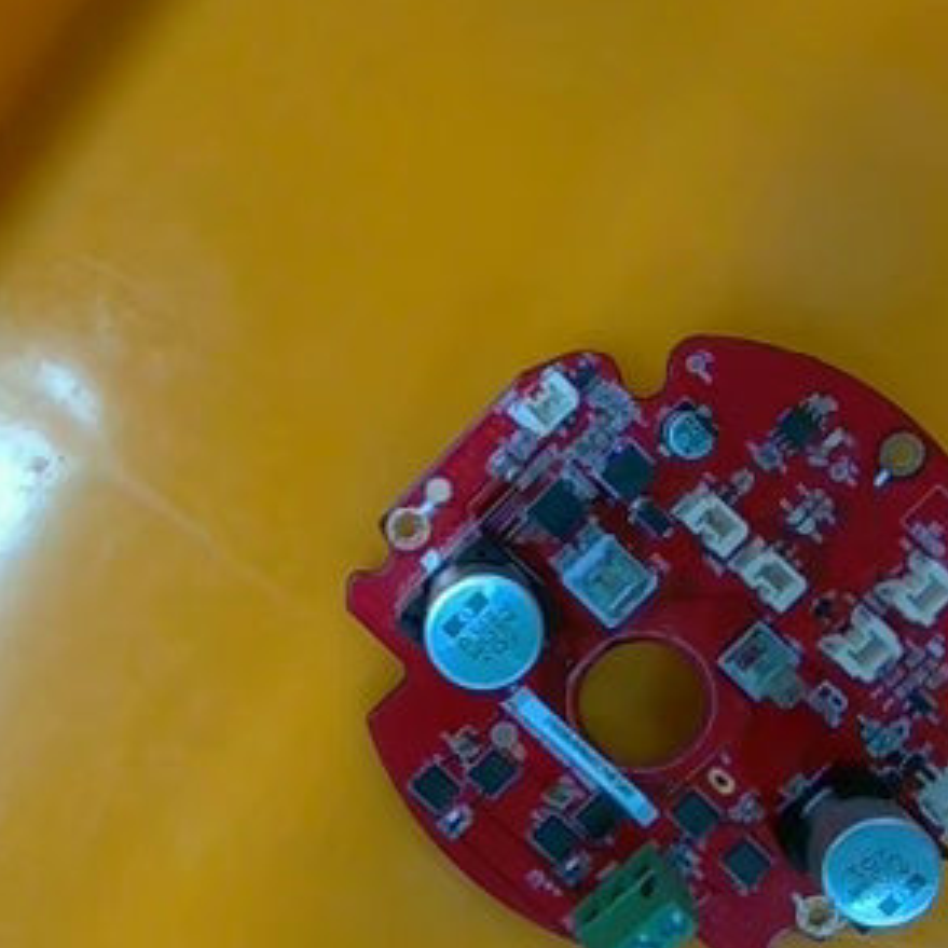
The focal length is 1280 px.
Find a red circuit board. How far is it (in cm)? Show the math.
Position in the image: (807, 470)
Opposite edges: (465, 872), (913, 424)
Apparent size = √((913 − 465)² + (872 − 424)²) = 634 px
True size ≈ 9.0 cm
Depth = focal length × true size / apparent size = 1280 × 9.0 / 634 = 18.2 cm
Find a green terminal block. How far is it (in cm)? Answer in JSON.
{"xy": [645, 907], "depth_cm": 17.7}
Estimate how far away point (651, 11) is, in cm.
18.5
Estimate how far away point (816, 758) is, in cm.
18.3
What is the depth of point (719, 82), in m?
0.19
